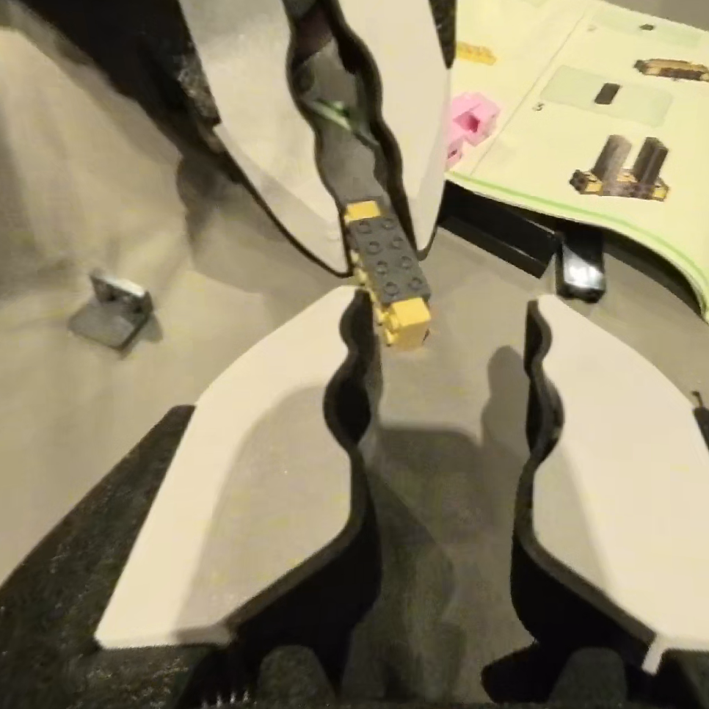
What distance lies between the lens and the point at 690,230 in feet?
0.67

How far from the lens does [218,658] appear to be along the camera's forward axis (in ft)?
0.21

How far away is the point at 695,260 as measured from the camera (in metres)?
0.20

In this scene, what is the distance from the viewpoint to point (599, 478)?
76mm

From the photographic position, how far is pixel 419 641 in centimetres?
14.7

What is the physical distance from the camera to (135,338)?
0.18 m

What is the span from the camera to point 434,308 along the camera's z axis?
196 mm
